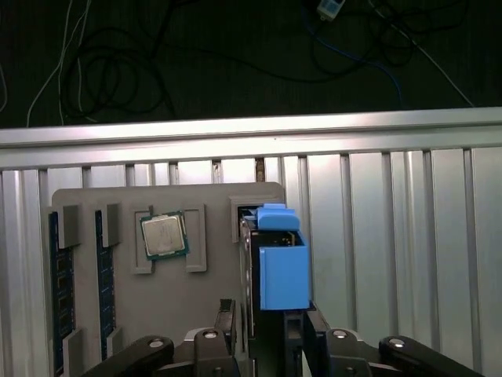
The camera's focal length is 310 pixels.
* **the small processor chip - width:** 3.6 centimetres
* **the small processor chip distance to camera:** 26.4 centimetres
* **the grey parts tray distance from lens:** 27.6 centimetres
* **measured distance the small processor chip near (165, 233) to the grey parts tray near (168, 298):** 6.1 centimetres
